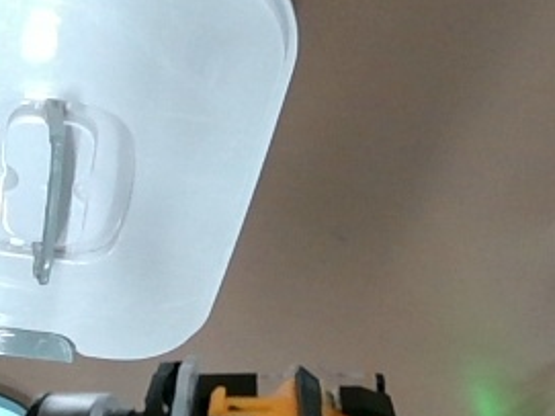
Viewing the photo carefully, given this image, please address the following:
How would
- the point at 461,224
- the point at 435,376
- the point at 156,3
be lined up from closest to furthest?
the point at 156,3, the point at 461,224, the point at 435,376

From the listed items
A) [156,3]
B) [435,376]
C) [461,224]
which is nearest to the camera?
[156,3]

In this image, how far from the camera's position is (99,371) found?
85.0 centimetres

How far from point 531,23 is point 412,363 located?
0.42 m

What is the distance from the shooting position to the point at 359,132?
64.3cm

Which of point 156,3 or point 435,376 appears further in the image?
point 435,376

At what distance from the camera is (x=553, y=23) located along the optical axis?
1.910ft

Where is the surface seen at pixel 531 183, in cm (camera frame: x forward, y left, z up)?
(69.3, -22.1, 2.2)

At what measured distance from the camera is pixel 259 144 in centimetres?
44.2

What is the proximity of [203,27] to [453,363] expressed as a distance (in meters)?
0.60

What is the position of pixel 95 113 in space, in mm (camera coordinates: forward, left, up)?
(421, 97, 51)

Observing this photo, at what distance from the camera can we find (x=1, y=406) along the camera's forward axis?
33.34 inches

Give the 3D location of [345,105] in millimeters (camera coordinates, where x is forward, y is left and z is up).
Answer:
(624, -53, 81)

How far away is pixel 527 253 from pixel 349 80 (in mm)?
275

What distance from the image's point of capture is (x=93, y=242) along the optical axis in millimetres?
492

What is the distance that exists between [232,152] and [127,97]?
2.67 inches

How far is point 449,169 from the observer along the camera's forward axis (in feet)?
2.22

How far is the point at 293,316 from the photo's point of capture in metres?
0.80

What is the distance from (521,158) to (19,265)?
1.363ft

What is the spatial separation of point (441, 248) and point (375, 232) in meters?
0.07

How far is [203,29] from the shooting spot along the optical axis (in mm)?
387

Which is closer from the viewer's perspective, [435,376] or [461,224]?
[461,224]
